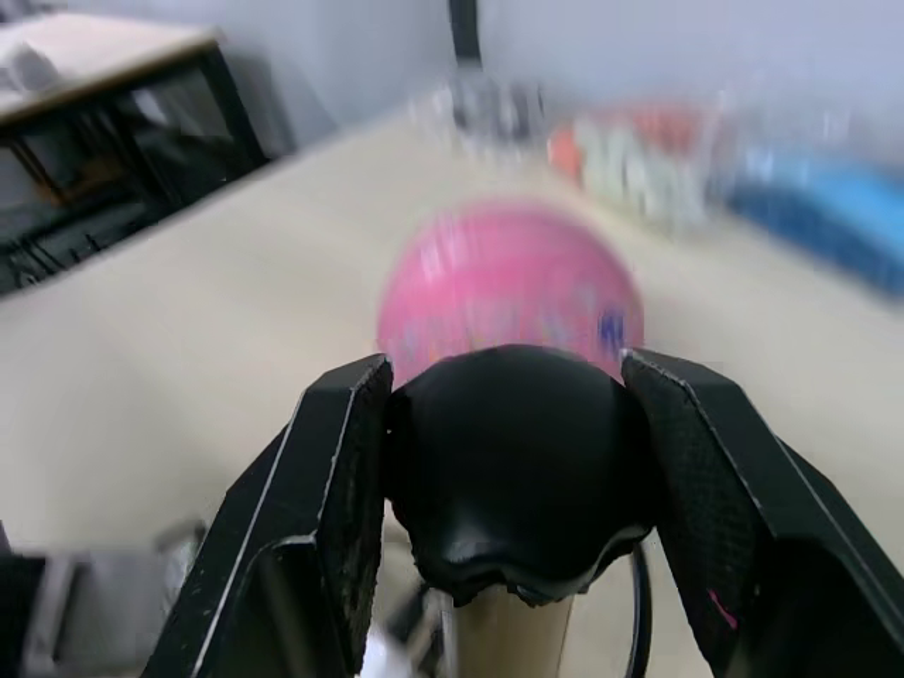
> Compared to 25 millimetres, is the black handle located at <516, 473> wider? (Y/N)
Y
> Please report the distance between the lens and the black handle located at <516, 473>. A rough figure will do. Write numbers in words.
seventy-five millimetres
